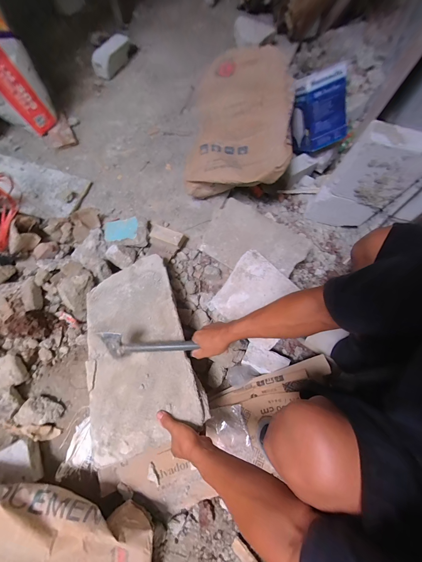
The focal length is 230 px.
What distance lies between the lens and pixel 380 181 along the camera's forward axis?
645 millimetres

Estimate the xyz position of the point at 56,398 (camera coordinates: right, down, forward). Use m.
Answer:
(-0.438, 0.333, 0.655)

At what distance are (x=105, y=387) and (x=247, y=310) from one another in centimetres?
41.1

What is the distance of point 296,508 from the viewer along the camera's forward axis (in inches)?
11.33

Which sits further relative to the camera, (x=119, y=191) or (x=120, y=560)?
(x=119, y=191)

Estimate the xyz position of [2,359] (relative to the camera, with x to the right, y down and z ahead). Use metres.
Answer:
(-0.580, 0.219, 0.642)

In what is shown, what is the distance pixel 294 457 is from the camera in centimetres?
27.8

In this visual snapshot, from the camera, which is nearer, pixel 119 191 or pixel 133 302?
pixel 133 302

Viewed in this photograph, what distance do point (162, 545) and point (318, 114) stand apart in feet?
4.426

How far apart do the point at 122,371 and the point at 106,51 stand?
1484 millimetres

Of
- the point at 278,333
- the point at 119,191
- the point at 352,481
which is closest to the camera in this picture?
the point at 352,481

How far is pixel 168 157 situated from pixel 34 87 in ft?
1.913

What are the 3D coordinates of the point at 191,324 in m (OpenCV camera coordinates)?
(-0.061, 0.139, 0.742)

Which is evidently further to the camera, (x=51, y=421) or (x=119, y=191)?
(x=119, y=191)

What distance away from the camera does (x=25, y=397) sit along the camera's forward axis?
2.126ft

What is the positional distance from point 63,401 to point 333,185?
3.374 feet

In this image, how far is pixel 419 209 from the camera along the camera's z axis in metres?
0.643

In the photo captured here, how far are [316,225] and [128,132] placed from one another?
3.027ft

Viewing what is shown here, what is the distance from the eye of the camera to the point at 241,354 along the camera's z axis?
0.678 metres

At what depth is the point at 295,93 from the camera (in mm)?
814

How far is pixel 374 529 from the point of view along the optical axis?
9.82 inches

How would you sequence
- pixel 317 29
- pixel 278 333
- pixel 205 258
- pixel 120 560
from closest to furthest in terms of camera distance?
pixel 278 333, pixel 120 560, pixel 205 258, pixel 317 29

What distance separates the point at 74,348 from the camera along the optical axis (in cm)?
73.0
